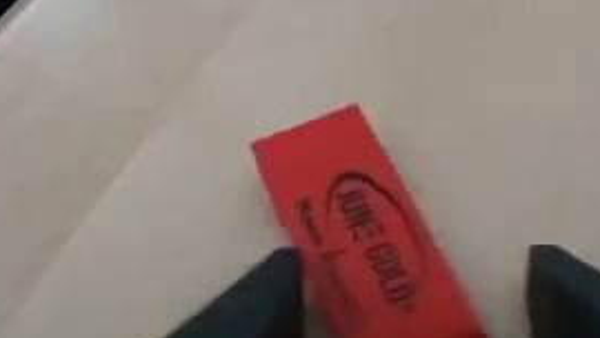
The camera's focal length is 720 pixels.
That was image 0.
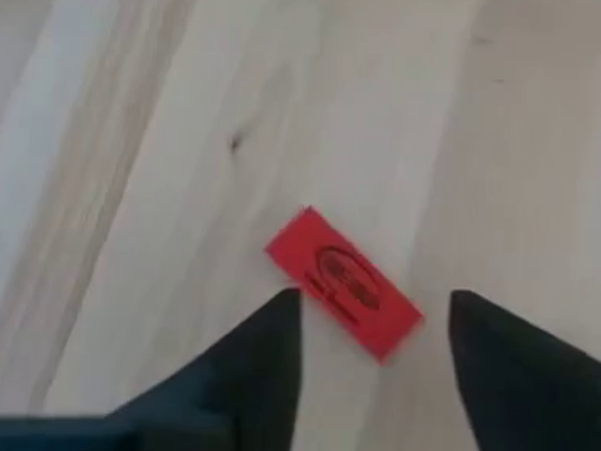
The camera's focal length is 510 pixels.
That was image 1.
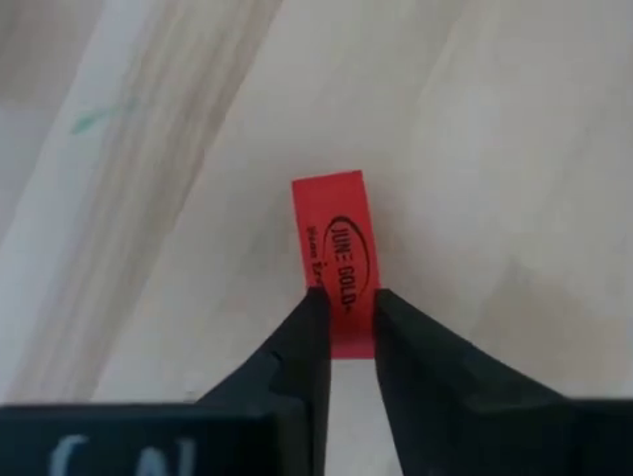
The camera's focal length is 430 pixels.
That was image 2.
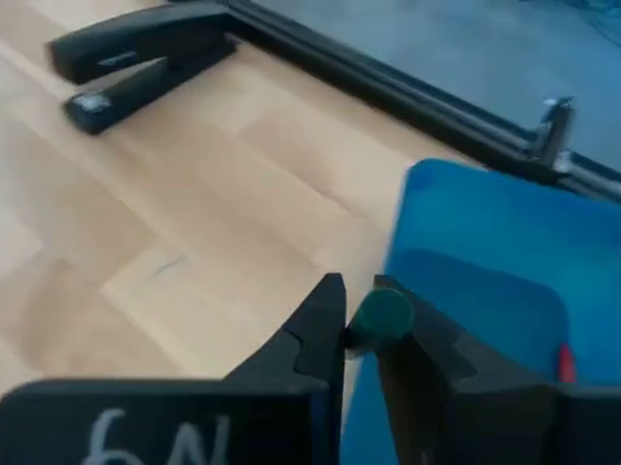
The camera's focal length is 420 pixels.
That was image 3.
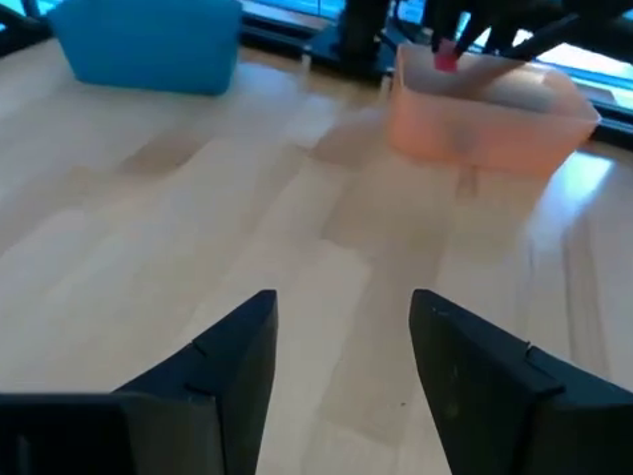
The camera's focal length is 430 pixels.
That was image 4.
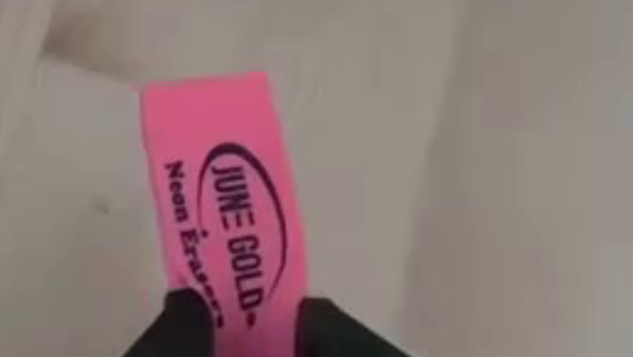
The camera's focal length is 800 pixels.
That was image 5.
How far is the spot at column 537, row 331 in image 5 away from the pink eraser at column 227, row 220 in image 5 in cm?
11.4
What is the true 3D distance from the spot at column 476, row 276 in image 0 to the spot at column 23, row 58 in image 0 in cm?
8.6
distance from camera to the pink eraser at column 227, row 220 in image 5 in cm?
10.6
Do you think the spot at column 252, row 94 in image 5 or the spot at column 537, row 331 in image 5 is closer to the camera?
spot at column 252, row 94 in image 5
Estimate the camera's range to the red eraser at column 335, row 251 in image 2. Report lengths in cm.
9.8
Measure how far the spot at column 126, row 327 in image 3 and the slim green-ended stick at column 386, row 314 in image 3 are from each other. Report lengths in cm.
18.6
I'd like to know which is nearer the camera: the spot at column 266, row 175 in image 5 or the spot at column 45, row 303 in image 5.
spot at column 266, row 175 in image 5
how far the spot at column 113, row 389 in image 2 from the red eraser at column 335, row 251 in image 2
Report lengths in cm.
8.1
